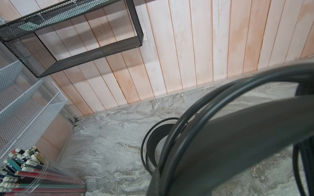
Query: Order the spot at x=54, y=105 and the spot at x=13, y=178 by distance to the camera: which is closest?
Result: The spot at x=13, y=178 is nearer.
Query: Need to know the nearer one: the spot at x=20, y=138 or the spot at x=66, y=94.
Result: The spot at x=20, y=138, by the look of it.
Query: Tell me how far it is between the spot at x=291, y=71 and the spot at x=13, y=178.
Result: Roughly 0.420 metres in a straight line.
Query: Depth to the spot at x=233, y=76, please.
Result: The camera is 0.583 metres from the spot at x=233, y=76.
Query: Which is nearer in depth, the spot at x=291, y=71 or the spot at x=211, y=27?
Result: Pretty sure it's the spot at x=291, y=71.
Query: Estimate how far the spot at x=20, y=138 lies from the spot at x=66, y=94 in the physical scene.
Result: About 0.306 metres apart.
